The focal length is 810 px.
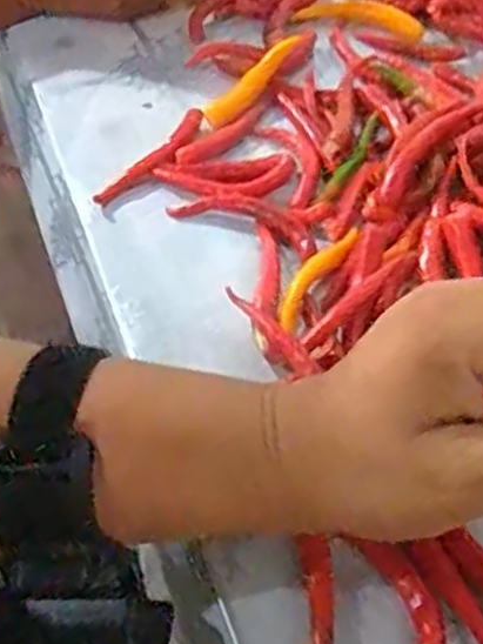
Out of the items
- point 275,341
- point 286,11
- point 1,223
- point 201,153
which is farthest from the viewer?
point 1,223

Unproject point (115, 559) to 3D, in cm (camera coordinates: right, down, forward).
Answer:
(-4.0, 7.7, 25.7)

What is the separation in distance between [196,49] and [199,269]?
163mm

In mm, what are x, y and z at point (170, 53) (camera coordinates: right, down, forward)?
(-39, -149, 449)

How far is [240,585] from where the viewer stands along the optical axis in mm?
268

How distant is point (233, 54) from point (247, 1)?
46mm

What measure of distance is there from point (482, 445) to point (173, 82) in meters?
0.292

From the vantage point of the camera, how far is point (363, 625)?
0.863 feet

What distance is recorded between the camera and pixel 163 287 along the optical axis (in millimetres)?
346

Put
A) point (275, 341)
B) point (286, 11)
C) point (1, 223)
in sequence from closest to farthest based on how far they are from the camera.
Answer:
1. point (275, 341)
2. point (286, 11)
3. point (1, 223)

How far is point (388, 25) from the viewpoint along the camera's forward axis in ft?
1.540

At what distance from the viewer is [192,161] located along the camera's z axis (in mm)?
389

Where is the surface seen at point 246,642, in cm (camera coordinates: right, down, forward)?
(0.1, 10.4, 25.9)

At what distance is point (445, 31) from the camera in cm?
47.1

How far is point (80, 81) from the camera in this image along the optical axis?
1.407ft

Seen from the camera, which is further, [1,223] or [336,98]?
[1,223]

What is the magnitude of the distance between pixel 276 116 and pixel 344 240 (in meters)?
0.094

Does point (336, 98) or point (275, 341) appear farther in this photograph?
point (336, 98)

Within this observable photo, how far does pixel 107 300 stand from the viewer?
34.4cm

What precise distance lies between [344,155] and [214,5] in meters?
0.146

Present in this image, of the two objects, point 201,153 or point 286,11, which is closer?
point 201,153

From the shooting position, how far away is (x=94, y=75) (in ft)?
1.418

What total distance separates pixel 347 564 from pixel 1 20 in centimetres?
35.6
